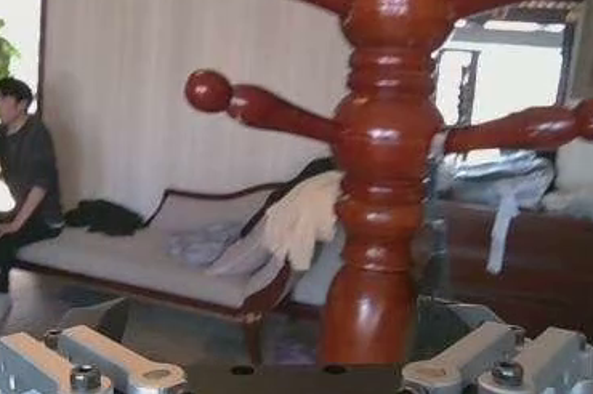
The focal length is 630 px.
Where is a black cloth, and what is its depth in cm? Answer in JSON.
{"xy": [23, 152], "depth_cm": 344.0}
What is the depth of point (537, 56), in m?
3.161
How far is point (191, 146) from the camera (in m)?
3.894
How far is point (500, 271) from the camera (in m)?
2.908
